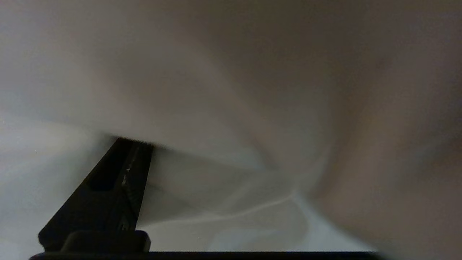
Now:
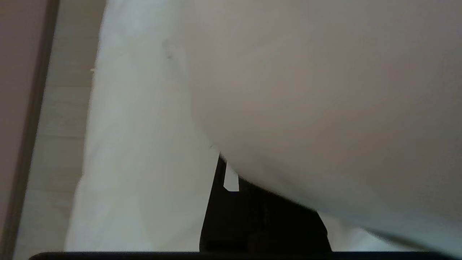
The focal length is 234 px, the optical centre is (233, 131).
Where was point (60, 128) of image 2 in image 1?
out of view
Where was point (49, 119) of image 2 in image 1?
out of view
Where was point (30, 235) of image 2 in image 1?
out of view
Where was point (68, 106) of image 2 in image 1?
out of view
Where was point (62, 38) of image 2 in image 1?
out of view
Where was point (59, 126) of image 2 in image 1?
out of view
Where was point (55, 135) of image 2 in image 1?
out of view
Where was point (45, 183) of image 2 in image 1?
out of view
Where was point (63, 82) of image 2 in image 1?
out of view
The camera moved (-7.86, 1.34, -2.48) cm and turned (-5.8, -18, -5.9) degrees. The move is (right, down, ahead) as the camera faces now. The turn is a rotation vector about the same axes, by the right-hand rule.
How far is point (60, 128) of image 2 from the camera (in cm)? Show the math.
Match in image 1: out of view, so can't triangulate
Depth by eye ≈ 85.0 cm
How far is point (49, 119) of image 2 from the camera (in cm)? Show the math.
Match in image 1: out of view, so can't triangulate
Depth by eye ≈ 86.1 cm
